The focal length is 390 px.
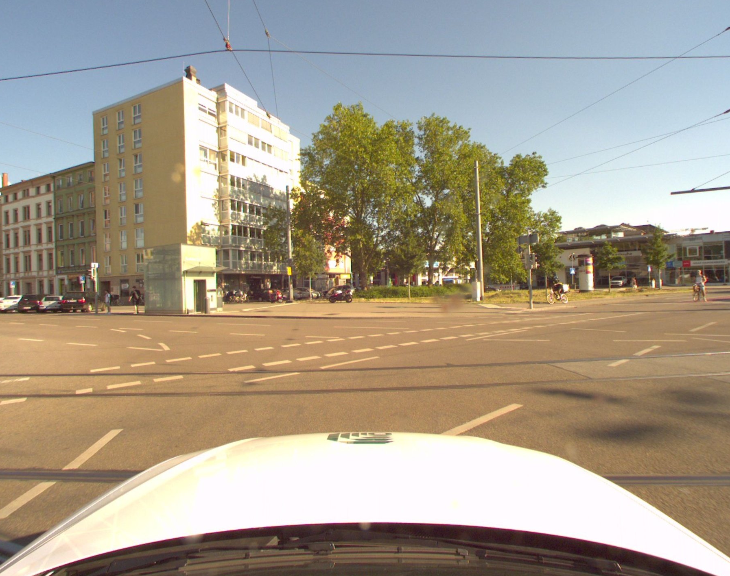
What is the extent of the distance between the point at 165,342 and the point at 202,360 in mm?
3592

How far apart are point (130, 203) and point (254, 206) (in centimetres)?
1322

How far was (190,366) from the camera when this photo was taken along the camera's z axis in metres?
7.83

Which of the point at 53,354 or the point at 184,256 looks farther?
the point at 184,256

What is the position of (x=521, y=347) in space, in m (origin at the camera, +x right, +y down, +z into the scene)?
(3.41, 1.29, 8.81)

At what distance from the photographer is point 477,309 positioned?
72.8 ft

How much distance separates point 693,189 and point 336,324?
69.1 feet

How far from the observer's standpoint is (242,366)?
7.67 metres

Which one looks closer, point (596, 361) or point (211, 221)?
point (596, 361)

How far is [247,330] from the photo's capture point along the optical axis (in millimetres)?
13524

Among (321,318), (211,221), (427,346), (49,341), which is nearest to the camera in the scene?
(427,346)

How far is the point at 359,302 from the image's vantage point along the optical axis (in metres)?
29.5

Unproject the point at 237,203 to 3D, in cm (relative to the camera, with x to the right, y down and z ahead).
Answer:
(-1498, -980, 4563)

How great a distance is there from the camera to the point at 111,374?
24.1 ft

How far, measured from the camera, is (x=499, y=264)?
169ft

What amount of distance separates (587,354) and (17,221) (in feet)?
232

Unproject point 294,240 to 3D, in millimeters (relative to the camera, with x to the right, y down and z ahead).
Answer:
(-7820, -5098, 42912)

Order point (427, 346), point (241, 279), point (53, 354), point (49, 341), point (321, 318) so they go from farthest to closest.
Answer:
1. point (241, 279)
2. point (321, 318)
3. point (49, 341)
4. point (53, 354)
5. point (427, 346)

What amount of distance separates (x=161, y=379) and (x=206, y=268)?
1941 cm

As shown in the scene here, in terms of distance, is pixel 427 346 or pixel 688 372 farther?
pixel 427 346

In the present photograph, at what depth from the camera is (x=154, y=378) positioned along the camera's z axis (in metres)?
6.78

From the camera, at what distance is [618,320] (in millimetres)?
13673

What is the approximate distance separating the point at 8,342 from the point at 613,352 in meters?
17.2
